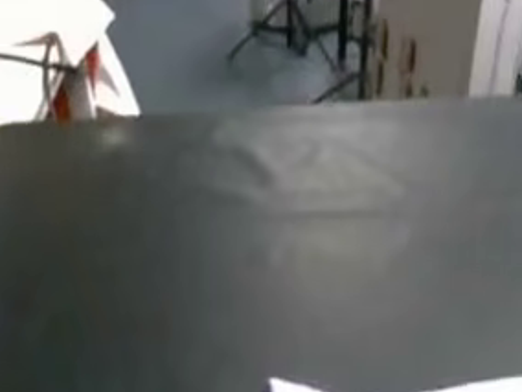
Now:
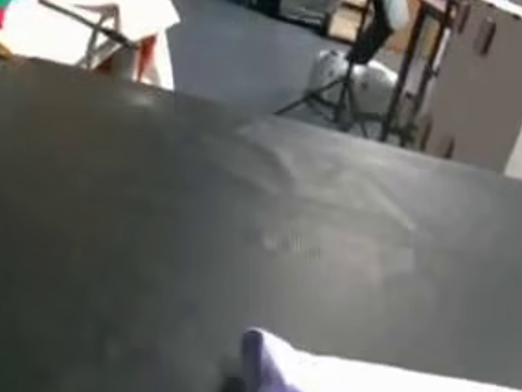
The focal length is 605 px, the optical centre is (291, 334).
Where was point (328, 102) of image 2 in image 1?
[277, 28]
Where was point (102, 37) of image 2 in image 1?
[52, 73]
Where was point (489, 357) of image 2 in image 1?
[496, 308]
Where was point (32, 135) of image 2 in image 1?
[31, 213]
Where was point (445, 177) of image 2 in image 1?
[416, 122]
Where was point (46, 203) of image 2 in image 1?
[69, 282]
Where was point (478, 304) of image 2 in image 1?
[475, 254]
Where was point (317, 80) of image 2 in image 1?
[259, 7]
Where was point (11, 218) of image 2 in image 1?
[46, 308]
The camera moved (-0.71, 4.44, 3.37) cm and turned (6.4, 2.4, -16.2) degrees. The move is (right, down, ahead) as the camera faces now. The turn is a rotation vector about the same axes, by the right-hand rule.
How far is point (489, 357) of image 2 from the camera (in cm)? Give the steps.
Match in image 1: (496, 308)
Lens distortion: small
Without the rotation = (496, 308) rotated by (-6.4, -2.4, 16.2) degrees = (459, 429)
Shift in y = 429 − 357 = 72 px
Pixels from centre = 429 − 334 = 95 px
Depth = (focal length × move down − pixels from centre × move ahead) / shift = (605 × 4.44 − 95 × 3.37) / 72 = (2686.2 − 320.15) / 72 = 2366.05 / 72 = 32.9 cm
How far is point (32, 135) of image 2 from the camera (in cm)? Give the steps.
Match in image 1: (31, 213)
Lens distortion: small
Without the rotation = (31, 213) rotated by (-6.4, -2.4, 16.2) degrees = (42, 209)
Shift in y = 209 − 135 = 74 px
Pixels from centre = 209 − 334 = -125 px
Depth = (focal length × move down − pixels from centre × move ahead) / shift = (605 × 4.44 − (-125) × 3.37) / 74 = (2686.2 − (-421.25)) / 74 = 3107.45 / 74 = 42.0 cm
